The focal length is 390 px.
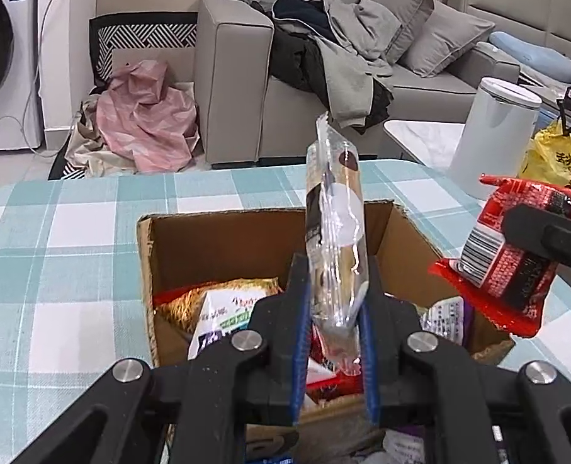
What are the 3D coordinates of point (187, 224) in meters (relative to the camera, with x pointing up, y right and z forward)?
(0.004, -0.078, 0.303)

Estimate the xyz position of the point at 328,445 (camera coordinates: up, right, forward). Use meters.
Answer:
(-0.144, 0.023, 0.230)

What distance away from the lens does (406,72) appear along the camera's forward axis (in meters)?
1.715

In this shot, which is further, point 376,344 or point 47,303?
point 47,303

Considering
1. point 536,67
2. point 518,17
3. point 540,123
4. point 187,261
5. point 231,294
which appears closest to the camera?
point 231,294

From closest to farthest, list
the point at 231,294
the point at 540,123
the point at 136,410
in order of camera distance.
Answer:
1. the point at 136,410
2. the point at 231,294
3. the point at 540,123

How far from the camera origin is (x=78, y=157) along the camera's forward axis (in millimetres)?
1271

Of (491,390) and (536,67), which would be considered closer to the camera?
(491,390)

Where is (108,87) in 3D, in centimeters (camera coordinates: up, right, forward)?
(71.5, -96.0, 179.8)

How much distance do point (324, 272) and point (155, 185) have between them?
1.535ft

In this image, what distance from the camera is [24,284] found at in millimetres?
354

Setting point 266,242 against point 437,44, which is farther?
point 437,44

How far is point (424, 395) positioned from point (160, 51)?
2157 mm

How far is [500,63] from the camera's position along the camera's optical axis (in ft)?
5.587

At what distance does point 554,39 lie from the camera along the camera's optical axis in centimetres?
242.3

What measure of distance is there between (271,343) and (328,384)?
0.475ft

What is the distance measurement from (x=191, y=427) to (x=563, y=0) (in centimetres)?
383.8

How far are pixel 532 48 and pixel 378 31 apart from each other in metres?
1.420

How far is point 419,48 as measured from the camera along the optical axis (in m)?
1.753

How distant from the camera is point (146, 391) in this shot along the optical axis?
7.1 centimetres

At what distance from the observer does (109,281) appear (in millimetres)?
387

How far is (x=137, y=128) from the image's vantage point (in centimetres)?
153.8

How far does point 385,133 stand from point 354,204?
98.5 cm
